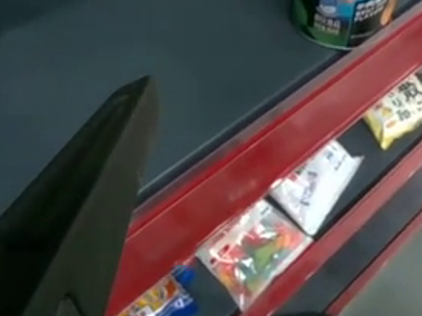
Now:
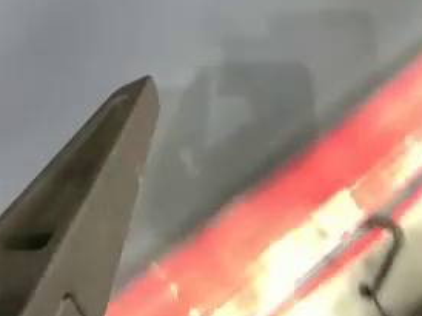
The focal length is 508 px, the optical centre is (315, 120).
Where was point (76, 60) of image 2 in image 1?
[82, 74]
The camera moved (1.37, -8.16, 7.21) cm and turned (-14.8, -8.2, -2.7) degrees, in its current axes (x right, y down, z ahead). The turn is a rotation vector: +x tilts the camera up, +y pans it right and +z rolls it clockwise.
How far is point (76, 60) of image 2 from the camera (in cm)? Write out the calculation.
In image 1: (82, 74)
Lens distortion: small
Corrected for the turn = (82, 74) rotated by (14.8, 8.2, 2.7) degrees = (160, -68)
Disparity in y = -68 − 60 = -128 px
Pixels from centre = -68 − 120 = -188 px
Depth = (focal length × move down − pixels from centre × move ahead) / disparity = (508 × (-8.16) − (-188) × 7.21) / (-128) = (-4145.28 − (-1355.48)) / (-128) = -2789.8 / (-128) = 21.8 cm
